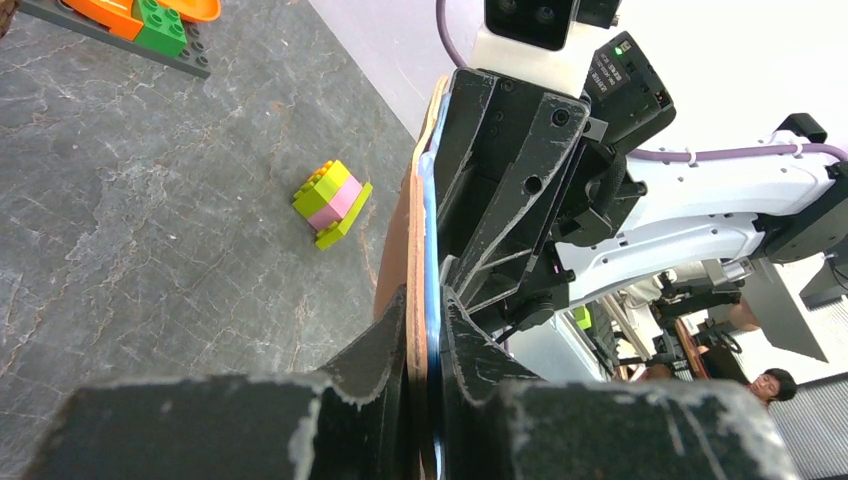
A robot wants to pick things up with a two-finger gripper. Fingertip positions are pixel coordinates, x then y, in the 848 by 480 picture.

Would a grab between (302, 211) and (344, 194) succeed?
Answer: No

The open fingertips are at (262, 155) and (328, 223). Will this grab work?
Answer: No

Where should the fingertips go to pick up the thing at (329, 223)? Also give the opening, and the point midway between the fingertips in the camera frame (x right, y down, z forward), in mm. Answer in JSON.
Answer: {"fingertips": [[293, 166], [353, 238]], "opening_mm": 89, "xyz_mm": [-104, -37, 422]}

